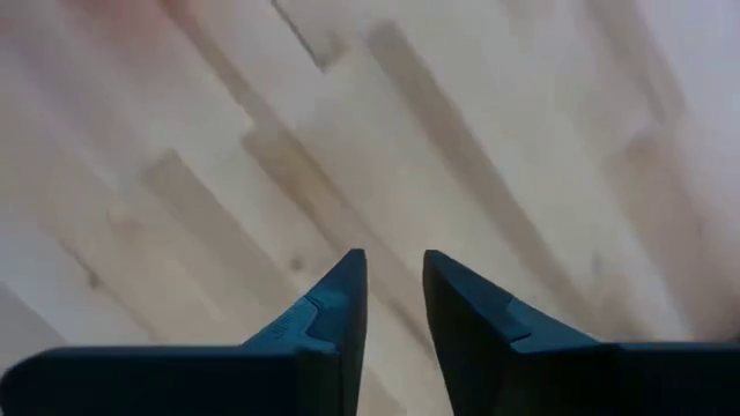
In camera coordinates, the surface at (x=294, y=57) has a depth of 192 mm.
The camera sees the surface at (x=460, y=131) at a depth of 200 mm.
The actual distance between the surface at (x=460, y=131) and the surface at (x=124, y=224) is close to 196 mm.
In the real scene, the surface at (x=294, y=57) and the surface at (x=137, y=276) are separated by 157 mm, point to point.
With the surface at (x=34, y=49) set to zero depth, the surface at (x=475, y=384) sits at -119 mm.
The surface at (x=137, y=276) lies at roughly 222 mm from the camera.
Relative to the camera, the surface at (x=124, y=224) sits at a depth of 214 mm.
